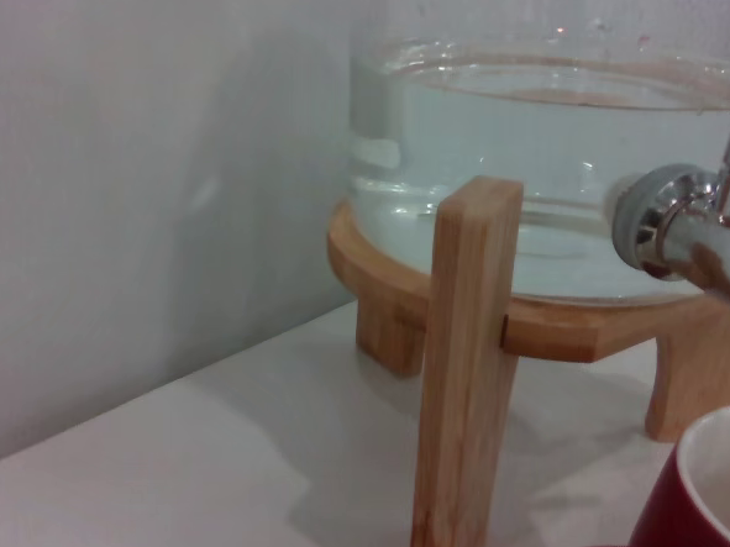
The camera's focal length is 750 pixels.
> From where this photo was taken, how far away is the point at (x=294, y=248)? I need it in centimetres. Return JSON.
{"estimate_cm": 40.7}
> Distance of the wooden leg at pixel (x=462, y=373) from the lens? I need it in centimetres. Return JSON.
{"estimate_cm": 20.7}
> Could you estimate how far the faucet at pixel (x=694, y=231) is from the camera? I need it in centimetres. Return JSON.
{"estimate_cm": 20.0}
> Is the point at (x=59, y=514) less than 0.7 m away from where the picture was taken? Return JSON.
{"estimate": true}
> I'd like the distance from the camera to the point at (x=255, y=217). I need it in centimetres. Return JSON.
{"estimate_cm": 37.8}
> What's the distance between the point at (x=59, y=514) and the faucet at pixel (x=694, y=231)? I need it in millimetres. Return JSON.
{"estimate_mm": 237}
